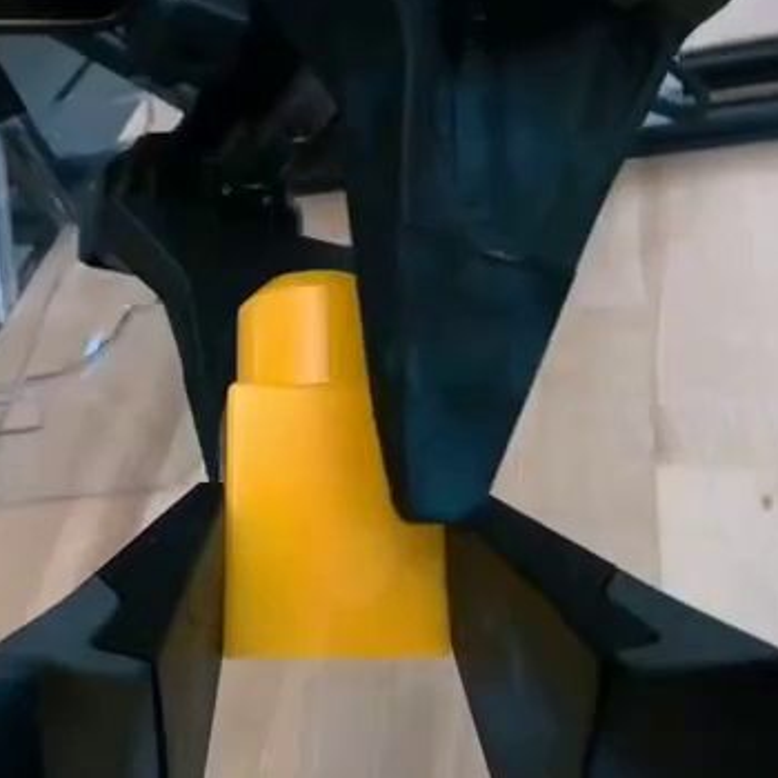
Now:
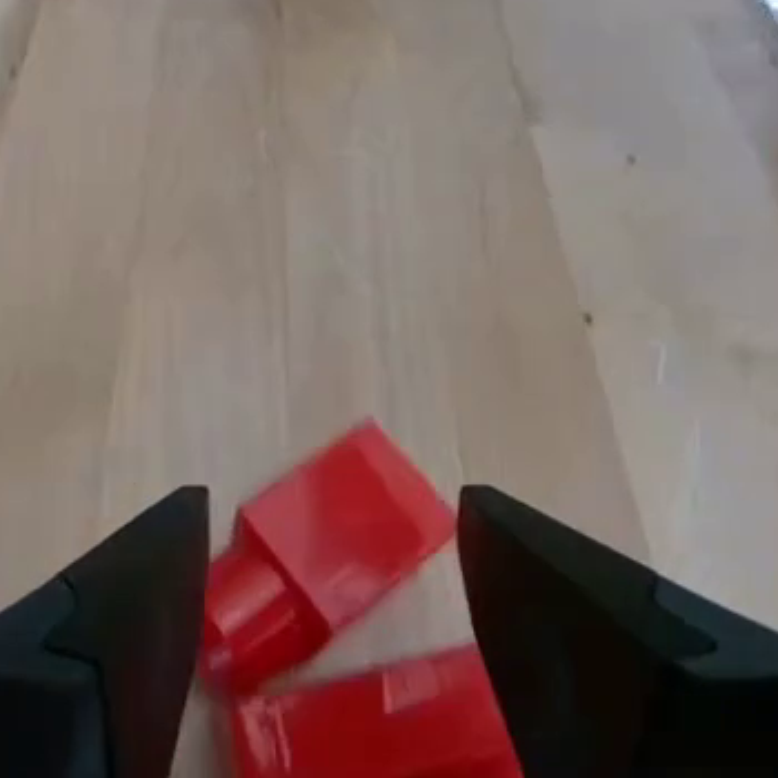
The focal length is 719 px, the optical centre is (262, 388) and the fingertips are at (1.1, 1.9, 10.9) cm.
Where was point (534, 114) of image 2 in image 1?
[665, 454]
